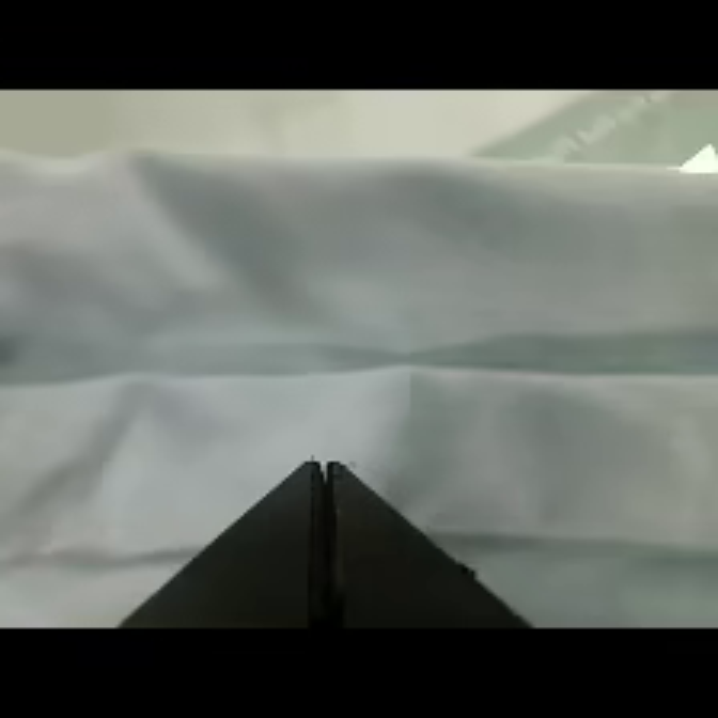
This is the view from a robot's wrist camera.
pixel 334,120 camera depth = 273 millimeters
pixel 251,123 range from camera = 253 millimeters
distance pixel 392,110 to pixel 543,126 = 92 millimeters
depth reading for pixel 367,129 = 283 millimeters
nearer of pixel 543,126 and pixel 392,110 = pixel 392,110
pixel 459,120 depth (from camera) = 315 millimeters
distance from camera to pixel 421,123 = 302 millimeters
